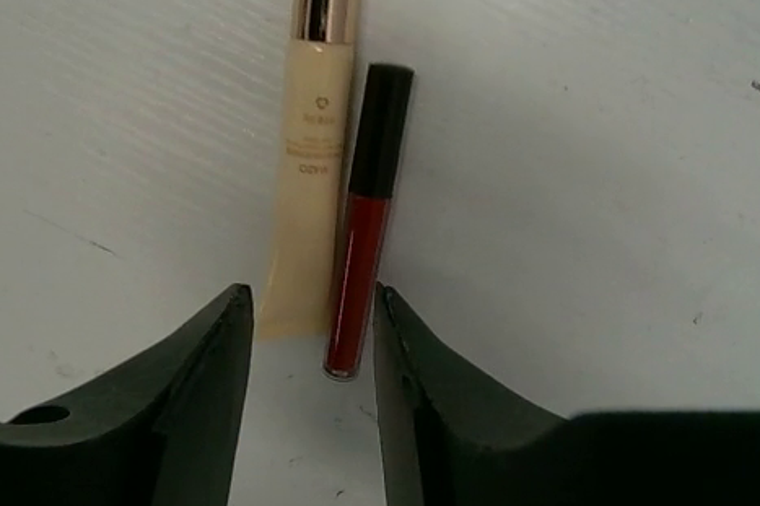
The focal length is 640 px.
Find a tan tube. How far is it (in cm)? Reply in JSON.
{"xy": [326, 5], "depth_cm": 17.0}
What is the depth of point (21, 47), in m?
0.198
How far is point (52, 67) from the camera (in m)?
0.199
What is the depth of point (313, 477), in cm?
24.5
